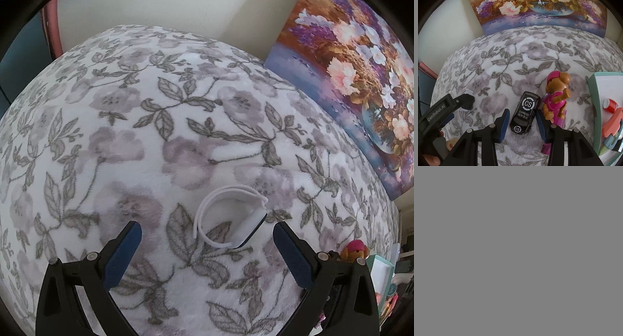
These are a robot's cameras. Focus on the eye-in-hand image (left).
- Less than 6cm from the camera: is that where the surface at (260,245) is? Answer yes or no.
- no
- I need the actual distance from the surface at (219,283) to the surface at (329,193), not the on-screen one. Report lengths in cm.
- about 18.5cm
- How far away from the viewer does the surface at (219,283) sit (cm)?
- about 11.6cm
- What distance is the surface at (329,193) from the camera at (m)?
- about 0.172m
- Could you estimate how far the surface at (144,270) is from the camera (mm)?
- about 108mm
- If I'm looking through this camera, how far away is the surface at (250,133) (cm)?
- about 17.6cm
